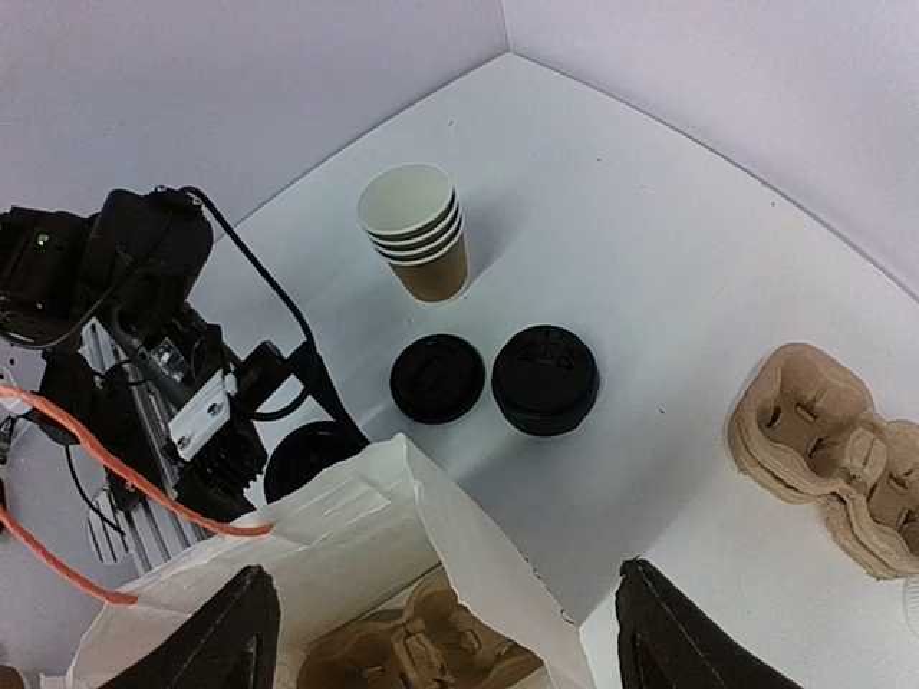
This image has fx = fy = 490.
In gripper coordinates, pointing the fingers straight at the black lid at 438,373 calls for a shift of 0.5 cm left and 13.4 cm down.
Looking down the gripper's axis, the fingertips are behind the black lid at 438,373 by 32.9 cm.
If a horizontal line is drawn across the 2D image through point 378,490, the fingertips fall below it.
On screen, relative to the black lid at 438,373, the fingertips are lower.
